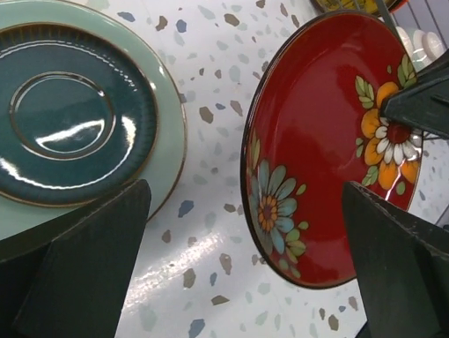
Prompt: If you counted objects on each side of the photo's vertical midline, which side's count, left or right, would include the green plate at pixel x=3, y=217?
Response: left

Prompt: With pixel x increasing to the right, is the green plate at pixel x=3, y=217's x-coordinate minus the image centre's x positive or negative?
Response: negative

